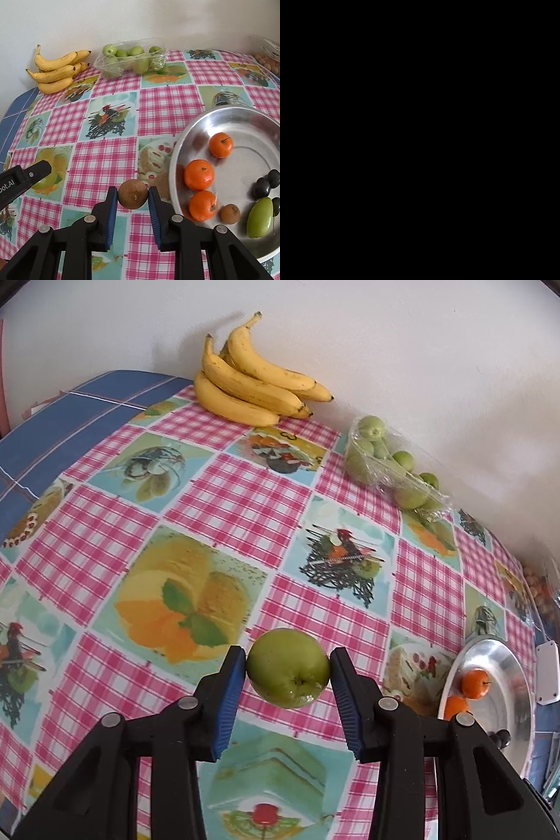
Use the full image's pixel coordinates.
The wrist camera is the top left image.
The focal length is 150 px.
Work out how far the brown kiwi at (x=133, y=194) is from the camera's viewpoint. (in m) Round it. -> 0.11 meters
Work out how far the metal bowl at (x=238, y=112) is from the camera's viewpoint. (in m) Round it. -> 0.21 meters
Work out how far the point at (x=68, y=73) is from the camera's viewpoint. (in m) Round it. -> 0.38 meters
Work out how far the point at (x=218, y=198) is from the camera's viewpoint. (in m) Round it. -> 0.17 meters
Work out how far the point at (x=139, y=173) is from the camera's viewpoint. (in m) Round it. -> 0.22 meters
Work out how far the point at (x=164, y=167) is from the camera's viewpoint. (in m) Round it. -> 0.22 meters
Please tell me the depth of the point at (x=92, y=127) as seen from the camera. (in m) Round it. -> 0.29 meters
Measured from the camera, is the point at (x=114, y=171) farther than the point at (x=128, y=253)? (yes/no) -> yes
